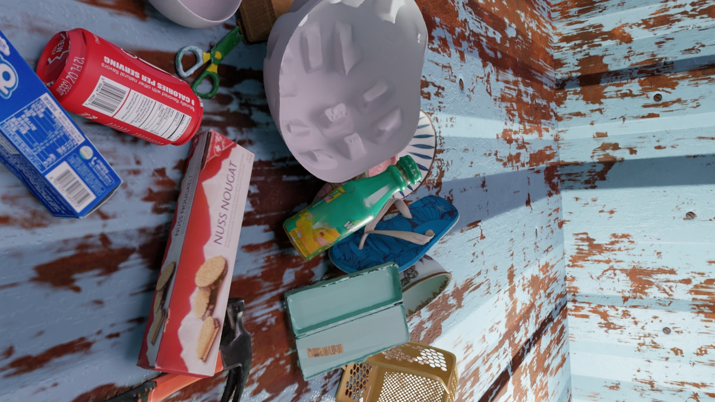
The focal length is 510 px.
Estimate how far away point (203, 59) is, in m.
0.636
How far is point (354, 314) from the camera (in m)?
0.766
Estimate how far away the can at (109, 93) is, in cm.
50.7
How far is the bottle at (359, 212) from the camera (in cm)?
74.3
